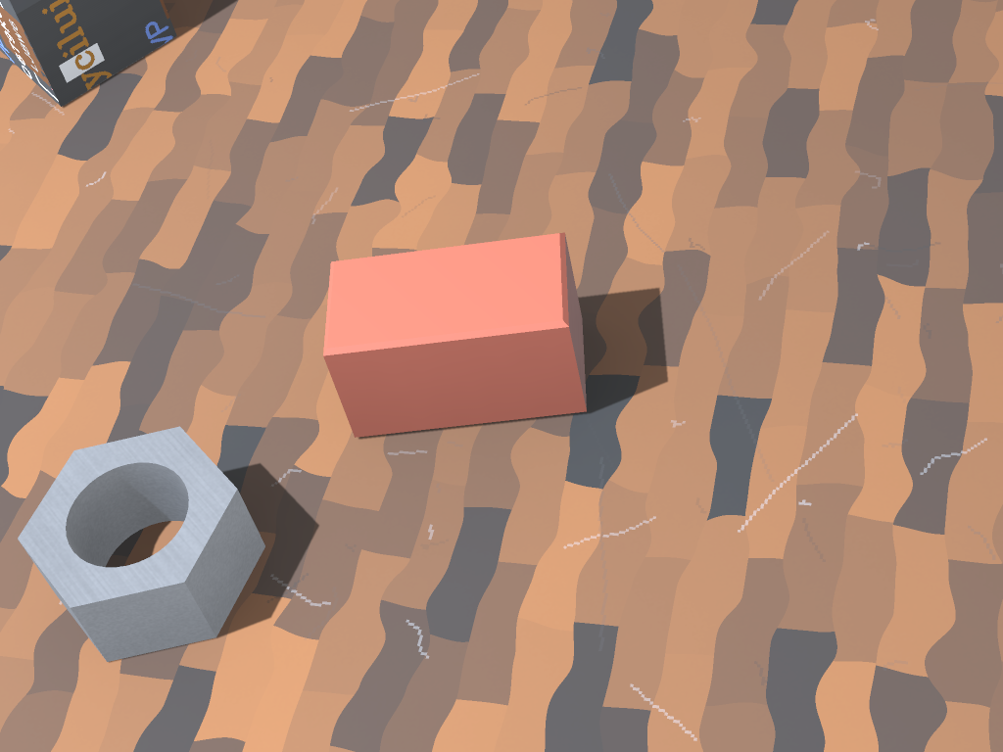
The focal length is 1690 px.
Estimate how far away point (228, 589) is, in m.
0.333
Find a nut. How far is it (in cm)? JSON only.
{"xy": [124, 505], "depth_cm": 34.6}
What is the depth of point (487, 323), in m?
0.334
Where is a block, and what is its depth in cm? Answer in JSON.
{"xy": [455, 336], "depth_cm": 33.3}
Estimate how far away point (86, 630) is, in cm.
32.3
